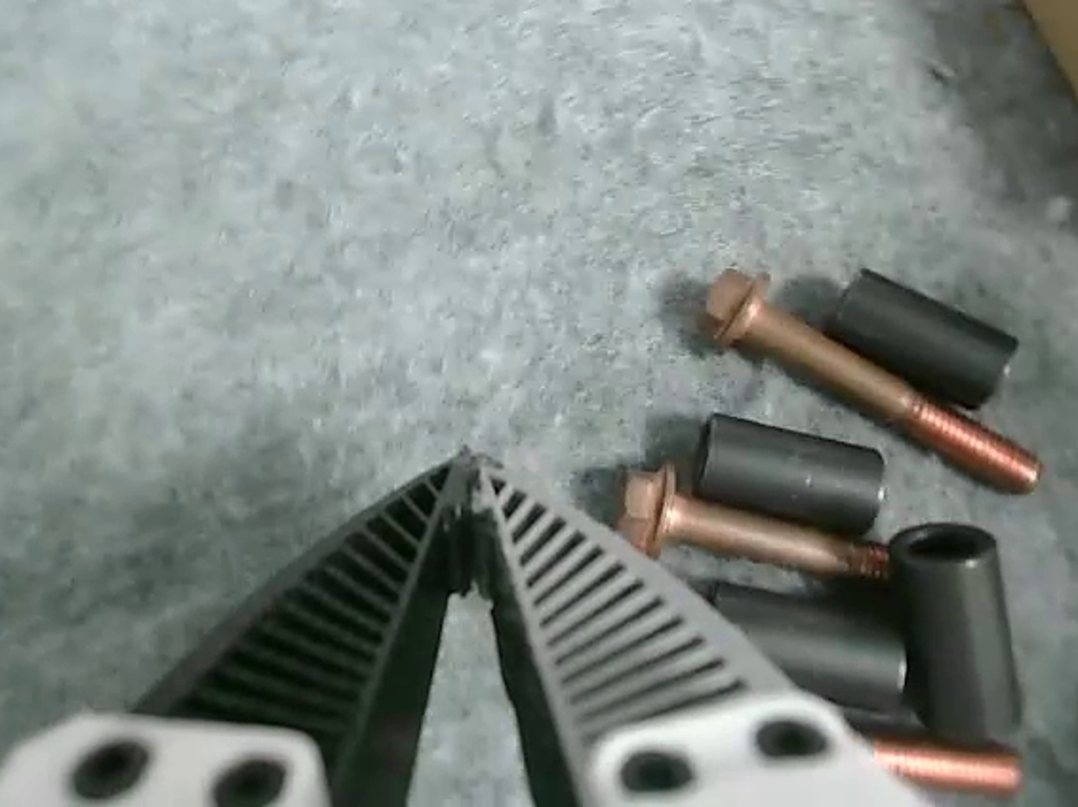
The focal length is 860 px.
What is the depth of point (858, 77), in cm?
21.6
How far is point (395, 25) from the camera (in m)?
0.235
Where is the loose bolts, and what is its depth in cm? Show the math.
Location: (861, 379)
Edge pixels: (709, 295), (1038, 467)
Span in pixels = √((1038 − 709)² + (467 − 295)²) = 371 px
Actual span ≈ 7.2 cm
Depth = focal length × actual span ÷ span in pixels = 860 × 7.2 ÷ 371 = 16.7 cm
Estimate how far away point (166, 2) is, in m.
0.245
